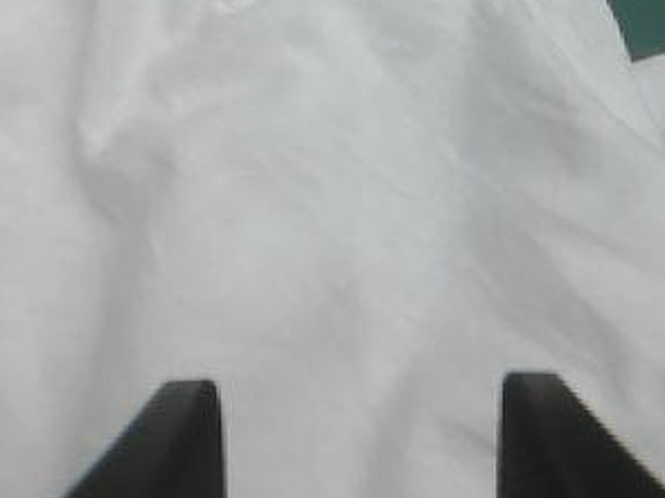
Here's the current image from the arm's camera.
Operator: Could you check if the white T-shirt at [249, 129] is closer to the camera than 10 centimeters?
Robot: no
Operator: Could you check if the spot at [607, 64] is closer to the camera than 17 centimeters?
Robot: no
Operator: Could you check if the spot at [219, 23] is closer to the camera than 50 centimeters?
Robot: yes
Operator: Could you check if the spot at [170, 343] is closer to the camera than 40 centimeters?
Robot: yes
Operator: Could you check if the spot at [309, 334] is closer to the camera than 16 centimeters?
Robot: no
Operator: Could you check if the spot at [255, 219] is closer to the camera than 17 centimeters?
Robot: no
